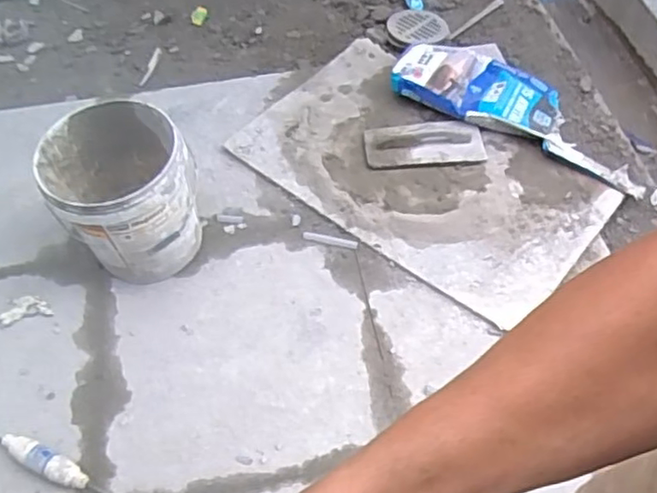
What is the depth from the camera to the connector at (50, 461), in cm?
120.7
